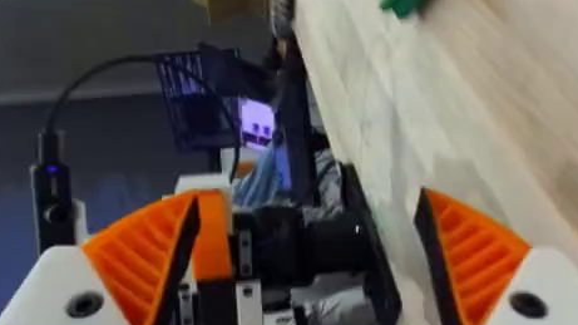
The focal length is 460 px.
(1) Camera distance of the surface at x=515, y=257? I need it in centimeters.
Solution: 18.6
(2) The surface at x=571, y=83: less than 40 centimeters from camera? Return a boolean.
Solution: True
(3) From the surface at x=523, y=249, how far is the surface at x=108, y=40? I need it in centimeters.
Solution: 217.3
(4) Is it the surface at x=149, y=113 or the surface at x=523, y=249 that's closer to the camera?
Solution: surface at x=523, y=249
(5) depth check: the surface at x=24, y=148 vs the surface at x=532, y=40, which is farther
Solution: surface at x=24, y=148
